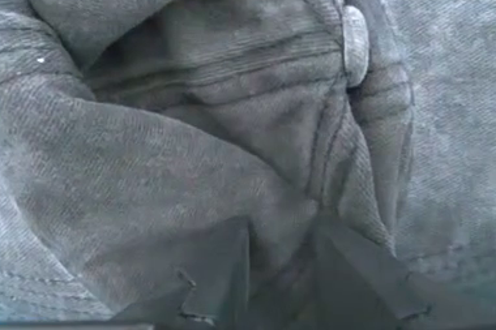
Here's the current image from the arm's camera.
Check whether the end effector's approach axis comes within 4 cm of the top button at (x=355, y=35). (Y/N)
N
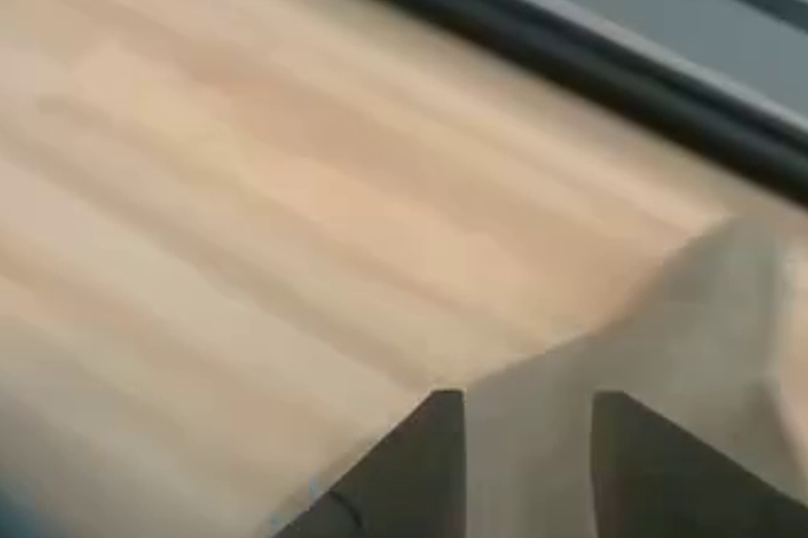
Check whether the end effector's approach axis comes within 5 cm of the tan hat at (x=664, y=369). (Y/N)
N
